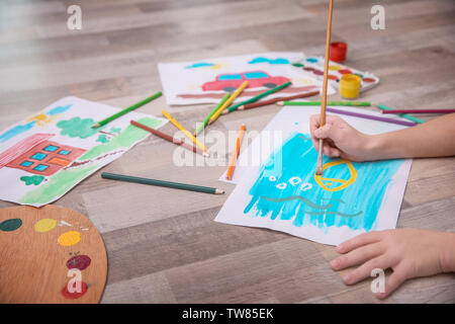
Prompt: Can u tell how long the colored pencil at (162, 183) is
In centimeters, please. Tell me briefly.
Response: About 16.9 centimetres.

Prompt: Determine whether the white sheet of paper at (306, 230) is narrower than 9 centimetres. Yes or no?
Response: No.

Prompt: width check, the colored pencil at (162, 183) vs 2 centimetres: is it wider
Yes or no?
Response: No.

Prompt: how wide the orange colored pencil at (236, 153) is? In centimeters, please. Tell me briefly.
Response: About 0.8 centimetres.

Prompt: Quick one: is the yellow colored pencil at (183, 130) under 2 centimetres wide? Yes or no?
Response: Yes.

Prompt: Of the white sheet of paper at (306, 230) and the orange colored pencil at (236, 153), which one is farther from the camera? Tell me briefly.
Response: That's the orange colored pencil.

